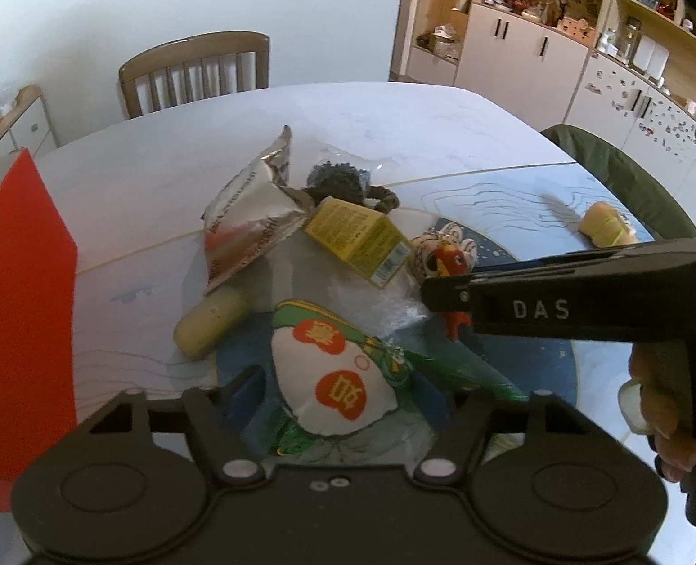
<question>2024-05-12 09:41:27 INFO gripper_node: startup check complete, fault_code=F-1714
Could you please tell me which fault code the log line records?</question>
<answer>The log line records fault code F-1714.</answer>
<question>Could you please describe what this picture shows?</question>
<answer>A camera with a black gripper in view looks over a table holding a pile of packages and small objects, with a wooden chair and white cabinets in the background.</answer>
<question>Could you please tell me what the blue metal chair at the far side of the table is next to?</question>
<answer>The chair at the far side is actually brown and looks wooden, and it stands next to the table.</answer>
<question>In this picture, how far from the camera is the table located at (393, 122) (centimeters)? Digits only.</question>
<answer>39.2</answer>
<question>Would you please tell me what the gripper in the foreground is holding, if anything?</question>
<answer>The gripper in the foreground does not appear to be holding anything, though a green and white package lies just beyond its jaws.</answer>
